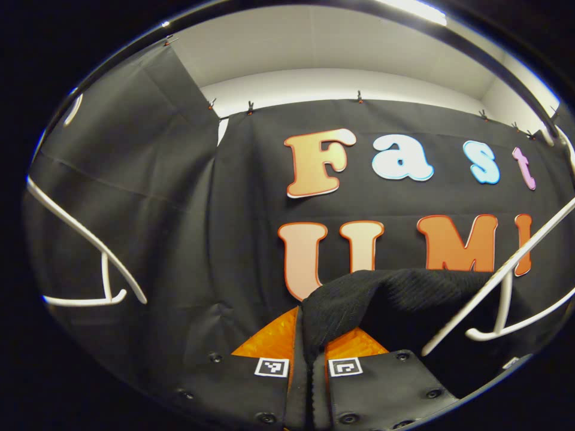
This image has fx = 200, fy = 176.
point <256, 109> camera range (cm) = 87.3
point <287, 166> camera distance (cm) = 68.9
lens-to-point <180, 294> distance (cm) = 50.7
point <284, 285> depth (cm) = 60.6
